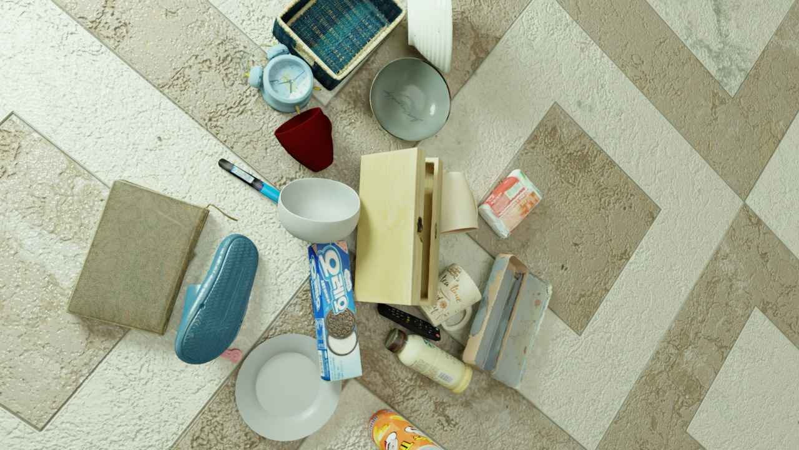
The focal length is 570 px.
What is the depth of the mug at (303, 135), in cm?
96.1
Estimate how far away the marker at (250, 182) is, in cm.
94.8
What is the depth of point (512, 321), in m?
1.024
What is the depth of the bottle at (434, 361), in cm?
100.7
